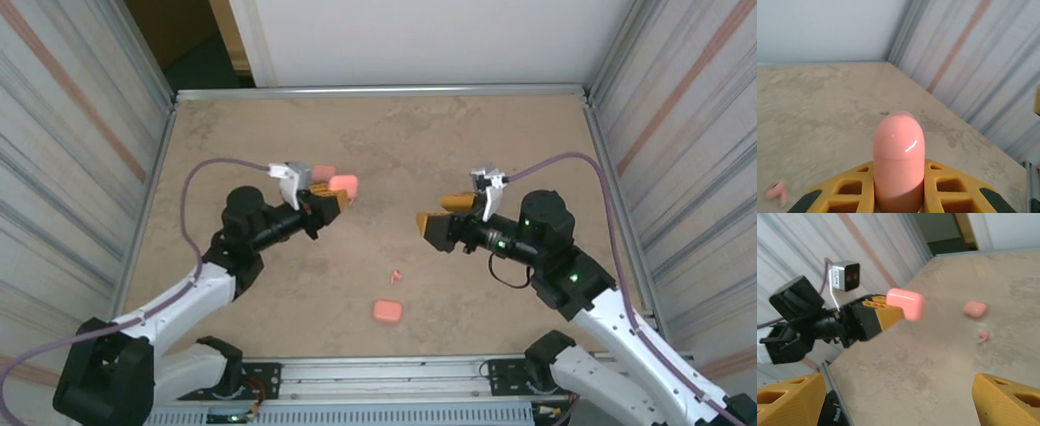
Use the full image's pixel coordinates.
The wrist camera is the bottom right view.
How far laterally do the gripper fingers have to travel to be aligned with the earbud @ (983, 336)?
right 19.8 cm
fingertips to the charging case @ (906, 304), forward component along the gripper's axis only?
16.6 cm
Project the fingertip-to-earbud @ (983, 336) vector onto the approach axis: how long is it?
27.8 cm
